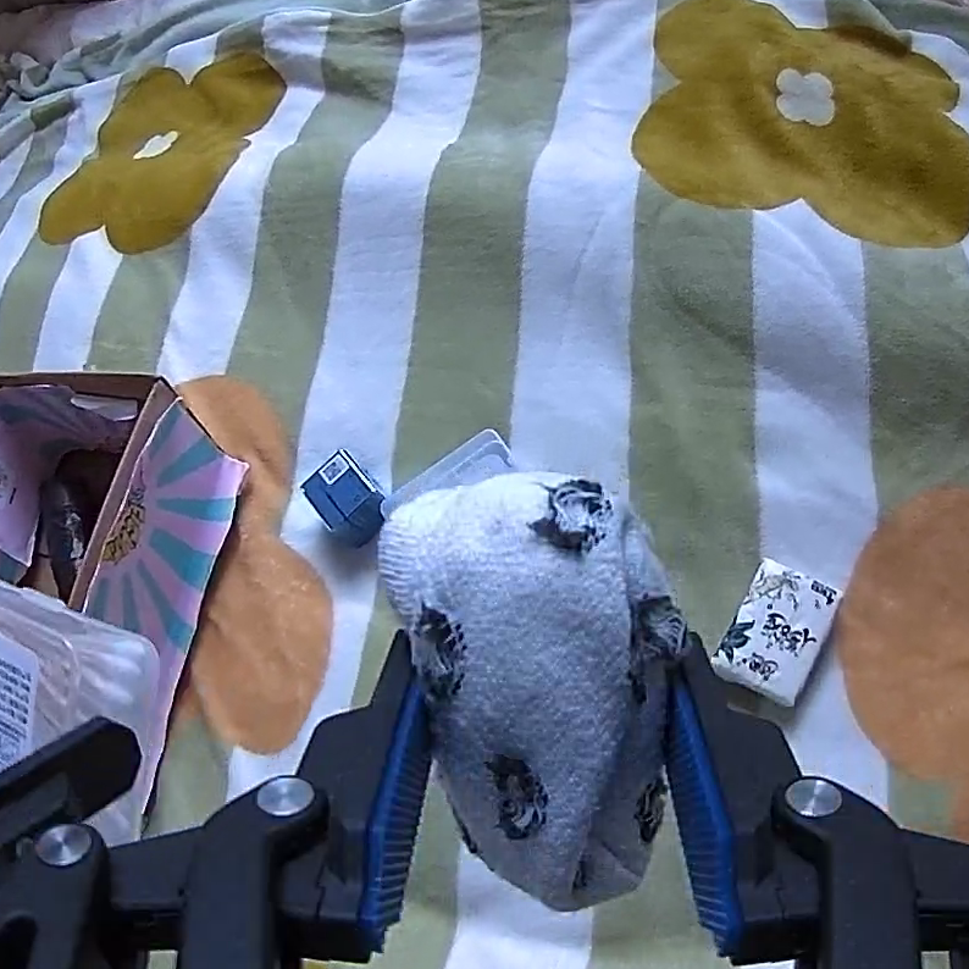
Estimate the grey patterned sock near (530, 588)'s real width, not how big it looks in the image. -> Close to 3.6 cm.
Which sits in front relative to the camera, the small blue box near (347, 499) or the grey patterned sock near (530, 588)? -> The closer one is the grey patterned sock.
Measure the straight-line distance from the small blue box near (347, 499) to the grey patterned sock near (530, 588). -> Looks like 32.5 cm.
